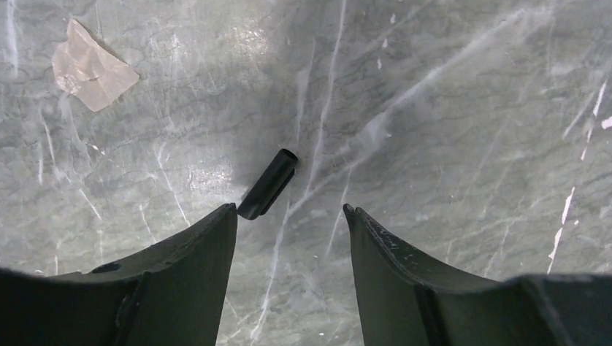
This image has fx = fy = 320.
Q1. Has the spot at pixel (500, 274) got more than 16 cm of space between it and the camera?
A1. yes

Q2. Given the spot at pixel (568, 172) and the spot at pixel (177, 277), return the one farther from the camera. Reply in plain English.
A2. That would be the spot at pixel (568, 172).

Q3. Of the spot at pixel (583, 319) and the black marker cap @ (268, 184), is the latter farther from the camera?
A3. yes

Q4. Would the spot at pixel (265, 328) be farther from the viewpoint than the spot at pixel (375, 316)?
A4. yes

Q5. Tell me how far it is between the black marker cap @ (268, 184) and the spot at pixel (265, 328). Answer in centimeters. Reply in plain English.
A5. Straight line: 11.4 cm.

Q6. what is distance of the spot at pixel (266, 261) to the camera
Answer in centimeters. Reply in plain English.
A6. I'd say 19.1 cm.

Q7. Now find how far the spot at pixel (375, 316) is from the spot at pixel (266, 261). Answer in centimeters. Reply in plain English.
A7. Approximately 11.1 cm.

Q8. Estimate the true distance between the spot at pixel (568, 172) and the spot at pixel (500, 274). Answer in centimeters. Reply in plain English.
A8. Just about 7.4 cm.

